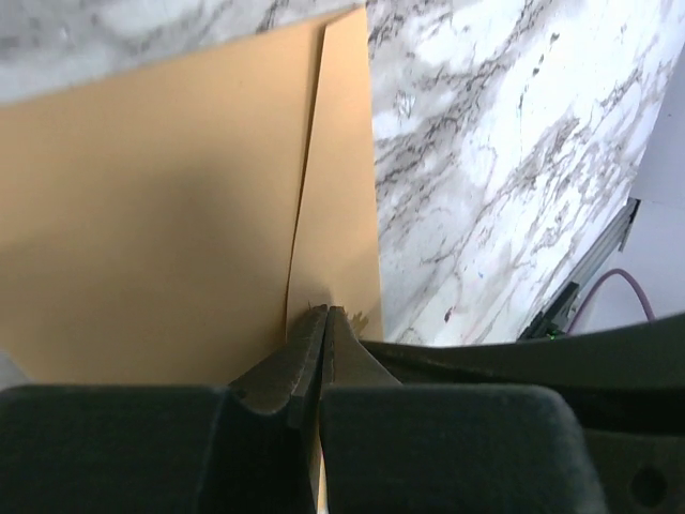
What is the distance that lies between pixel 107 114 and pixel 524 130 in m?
0.213

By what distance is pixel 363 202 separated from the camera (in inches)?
5.86

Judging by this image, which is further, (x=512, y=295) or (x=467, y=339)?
(x=512, y=295)

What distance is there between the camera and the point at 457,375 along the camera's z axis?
0.141 metres

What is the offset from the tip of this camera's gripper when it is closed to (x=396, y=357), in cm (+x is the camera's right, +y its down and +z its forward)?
(2.6, 1.6, 0.7)

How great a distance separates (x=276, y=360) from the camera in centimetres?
9.5

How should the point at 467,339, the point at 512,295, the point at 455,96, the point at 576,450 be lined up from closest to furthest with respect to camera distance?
the point at 576,450 → the point at 455,96 → the point at 467,339 → the point at 512,295

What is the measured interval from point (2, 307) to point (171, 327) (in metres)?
0.036

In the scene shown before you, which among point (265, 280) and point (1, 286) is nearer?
point (1, 286)

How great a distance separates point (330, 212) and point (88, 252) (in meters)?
0.072

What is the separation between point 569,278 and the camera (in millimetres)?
493

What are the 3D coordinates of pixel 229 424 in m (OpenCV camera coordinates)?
(-0.011, 0.015, 0.039)

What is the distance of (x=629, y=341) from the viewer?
4.27 inches

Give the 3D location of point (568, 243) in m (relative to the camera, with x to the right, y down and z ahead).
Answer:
(0.223, -0.019, 0.417)

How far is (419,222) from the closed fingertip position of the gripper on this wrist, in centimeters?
6.3

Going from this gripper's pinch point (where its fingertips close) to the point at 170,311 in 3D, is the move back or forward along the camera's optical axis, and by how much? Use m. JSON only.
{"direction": "back", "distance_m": 0.043}

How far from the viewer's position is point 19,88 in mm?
70

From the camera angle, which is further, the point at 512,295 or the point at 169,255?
the point at 512,295

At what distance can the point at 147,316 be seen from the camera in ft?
0.333

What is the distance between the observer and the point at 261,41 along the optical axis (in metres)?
0.098

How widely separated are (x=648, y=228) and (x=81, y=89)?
0.734 metres

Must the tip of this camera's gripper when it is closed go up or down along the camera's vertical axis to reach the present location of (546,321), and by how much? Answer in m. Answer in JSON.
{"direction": "down", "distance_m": 0.047}

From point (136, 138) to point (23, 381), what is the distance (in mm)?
57

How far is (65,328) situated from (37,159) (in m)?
0.036

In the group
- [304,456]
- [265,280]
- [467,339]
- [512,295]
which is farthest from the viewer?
[512,295]

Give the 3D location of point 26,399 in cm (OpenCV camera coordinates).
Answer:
(-2.6, 1.1, 3.3)

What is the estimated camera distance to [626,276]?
2.178ft
